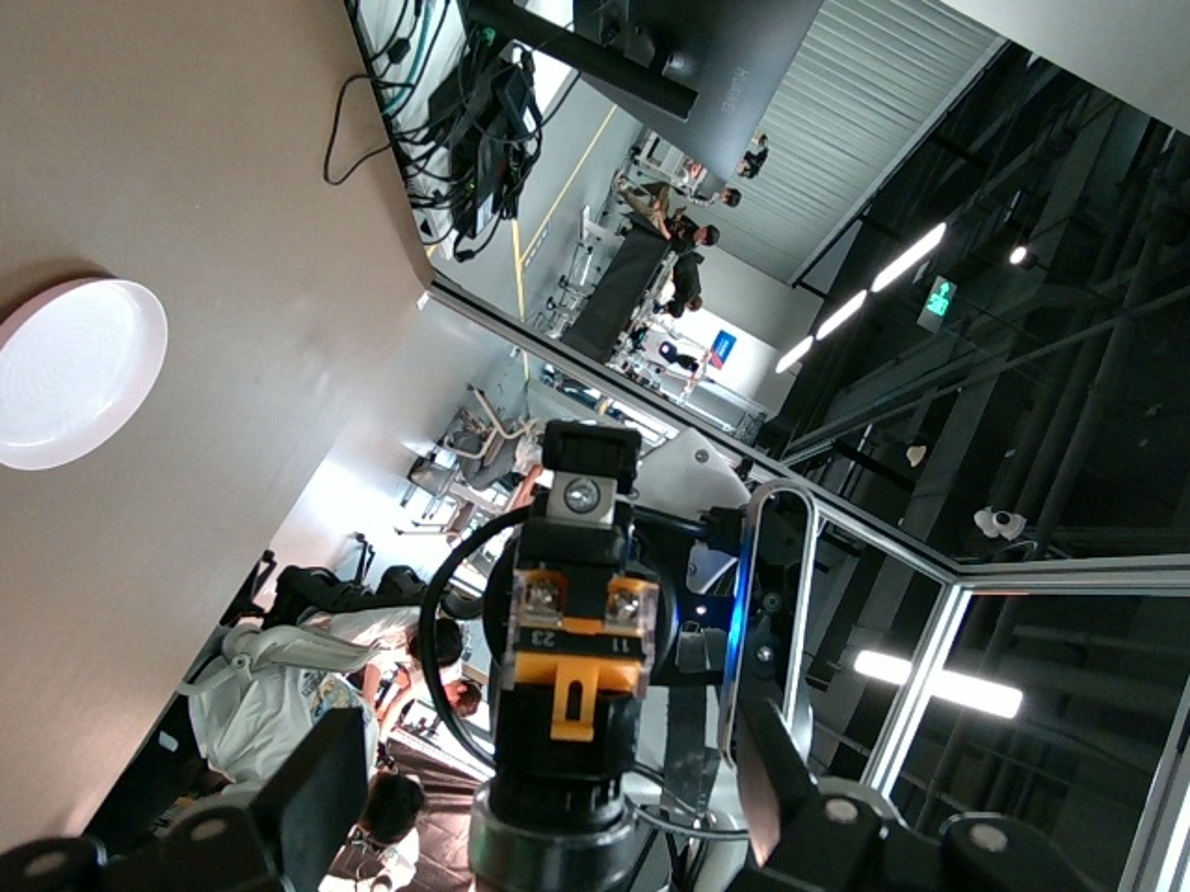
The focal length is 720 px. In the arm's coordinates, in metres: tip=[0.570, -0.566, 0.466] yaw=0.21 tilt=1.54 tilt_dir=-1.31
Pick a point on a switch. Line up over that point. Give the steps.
Switch: pixel (575, 651)
Where the gripper would land: left of the picture
Error right in the picture ~ 0.009 m
Error up in the picture ~ -0.031 m
Picture right, in the arm's axes = (cos(yaw), sin(yaw)) = (cos(0.21), sin(0.21)) = (0.978, 0.208)
Picture up, in the arm's axes = (-sin(yaw), cos(yaw)) = (-0.208, 0.978)
Move = error right * picture right + error up * picture up = 0.009 * (0.978, 0.208) + (-0.031) * (-0.208, 0.978) = (0.015, -0.028) m
Target = tip + move = (0.570, -0.566) + (0.015, -0.028) = (0.585, -0.594) m
Distance to move = sqrt(0.015**2 + (-0.028)**2) = 0.032 m
Lined up before the move (within 0.02 m)? 0.032 >= 0.02, so no
